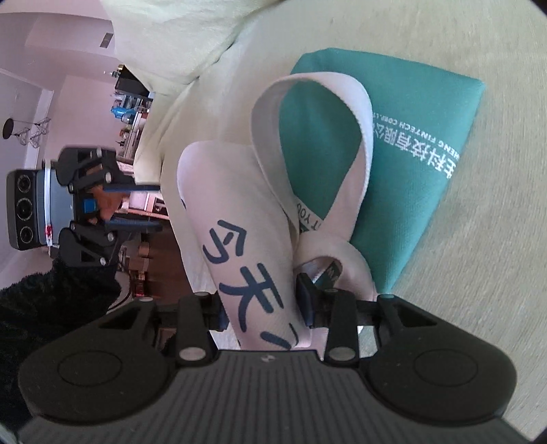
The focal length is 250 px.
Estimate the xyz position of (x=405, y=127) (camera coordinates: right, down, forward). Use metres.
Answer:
(0.073, -0.055, 0.119)

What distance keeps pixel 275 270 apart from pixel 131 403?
0.278ft

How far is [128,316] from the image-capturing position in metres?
0.08

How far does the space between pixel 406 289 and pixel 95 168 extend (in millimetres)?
263

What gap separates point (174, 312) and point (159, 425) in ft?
0.18

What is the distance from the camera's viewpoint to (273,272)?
0.374ft

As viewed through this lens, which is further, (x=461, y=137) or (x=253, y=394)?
(x=461, y=137)

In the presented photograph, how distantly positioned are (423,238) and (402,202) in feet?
0.07

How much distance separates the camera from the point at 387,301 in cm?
8.7

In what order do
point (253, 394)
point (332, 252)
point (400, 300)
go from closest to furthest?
point (253, 394) → point (400, 300) → point (332, 252)

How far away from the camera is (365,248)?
13.7 cm

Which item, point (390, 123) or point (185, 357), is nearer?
point (185, 357)

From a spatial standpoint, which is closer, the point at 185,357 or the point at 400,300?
the point at 185,357

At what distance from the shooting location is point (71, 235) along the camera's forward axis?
0.20 meters

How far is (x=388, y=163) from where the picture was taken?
12.7 centimetres

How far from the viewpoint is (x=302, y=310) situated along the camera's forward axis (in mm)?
113

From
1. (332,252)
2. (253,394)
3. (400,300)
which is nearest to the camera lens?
(253,394)

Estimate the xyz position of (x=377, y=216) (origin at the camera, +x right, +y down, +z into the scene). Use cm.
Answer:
(5.7, -0.6, 13.2)

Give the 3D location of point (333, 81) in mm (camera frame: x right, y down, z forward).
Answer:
(32, -78, 117)

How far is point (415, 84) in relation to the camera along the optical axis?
0.11 metres

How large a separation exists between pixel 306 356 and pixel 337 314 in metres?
0.03

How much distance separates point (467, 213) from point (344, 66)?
13.8 cm

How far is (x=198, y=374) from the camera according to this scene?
50 millimetres
